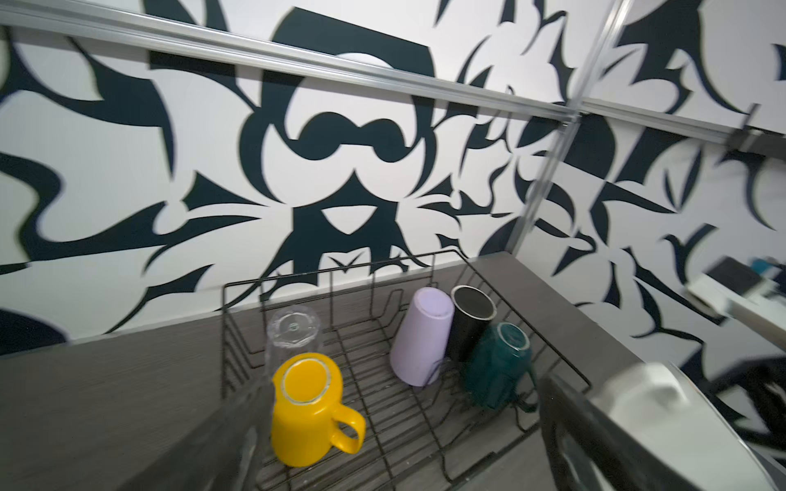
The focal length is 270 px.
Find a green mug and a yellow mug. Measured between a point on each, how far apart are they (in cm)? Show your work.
Green mug: pixel (500, 360), depth ~ 38.4 cm
Yellow mug: pixel (309, 411), depth ~ 28.0 cm
Difference in the image plane ~ 23.4 cm
Depth difference = 38.4 - 28.0 = 10.4 cm
Total distance = sqrt(difference in the image plane**2 + depth difference**2) = sqrt(23.4**2 + 10.4**2) = 25.6 cm
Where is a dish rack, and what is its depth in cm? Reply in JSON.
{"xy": [432, 442], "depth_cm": 39.4}
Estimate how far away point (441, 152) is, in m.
0.63
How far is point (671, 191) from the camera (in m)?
0.63
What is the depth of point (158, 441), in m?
0.33
